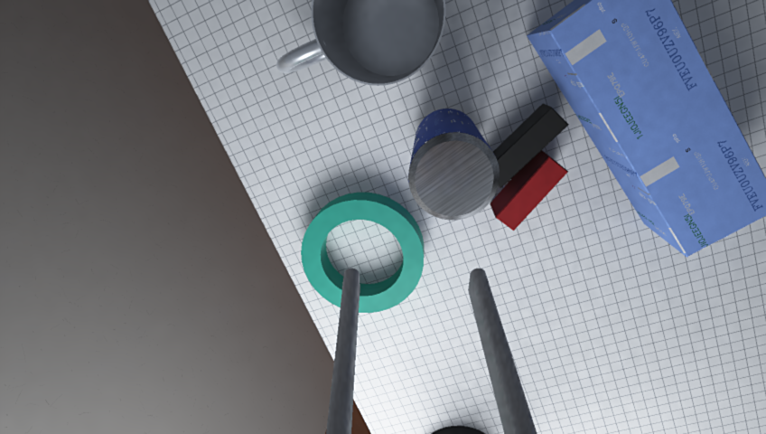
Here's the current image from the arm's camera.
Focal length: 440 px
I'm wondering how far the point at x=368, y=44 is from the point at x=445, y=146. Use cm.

~15.5 centimetres

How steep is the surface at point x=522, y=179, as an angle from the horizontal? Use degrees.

~89°

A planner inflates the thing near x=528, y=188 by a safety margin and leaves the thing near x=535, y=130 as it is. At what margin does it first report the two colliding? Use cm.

~0.5 centimetres

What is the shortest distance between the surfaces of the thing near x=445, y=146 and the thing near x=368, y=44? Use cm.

~3.5 centimetres

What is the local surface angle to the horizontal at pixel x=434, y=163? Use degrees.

~0°

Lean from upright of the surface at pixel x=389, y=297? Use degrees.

~90°

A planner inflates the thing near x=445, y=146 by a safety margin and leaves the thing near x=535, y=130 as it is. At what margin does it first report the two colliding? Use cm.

~1.0 centimetres

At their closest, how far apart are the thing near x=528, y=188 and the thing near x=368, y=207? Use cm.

~6.7 centimetres

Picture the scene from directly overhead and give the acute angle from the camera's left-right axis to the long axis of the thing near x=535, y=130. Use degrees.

~48°

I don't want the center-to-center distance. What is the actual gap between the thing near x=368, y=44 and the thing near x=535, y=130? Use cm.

~9.3 centimetres

